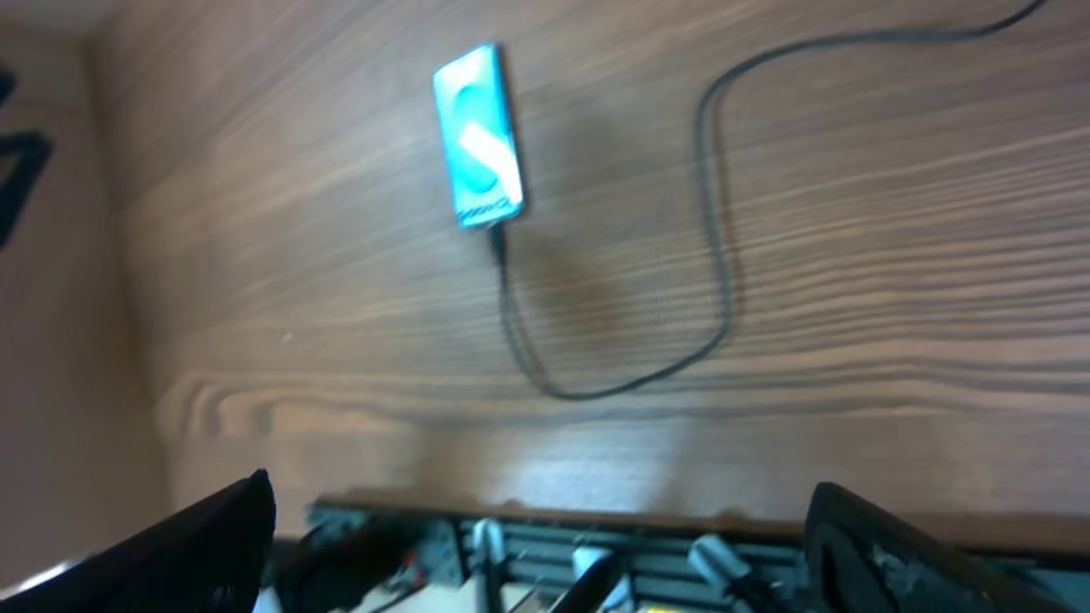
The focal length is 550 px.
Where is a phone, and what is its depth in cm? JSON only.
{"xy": [470, 94], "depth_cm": 47.3}
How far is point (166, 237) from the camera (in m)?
0.80
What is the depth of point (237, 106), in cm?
66.8
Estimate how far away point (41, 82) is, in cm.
82.4
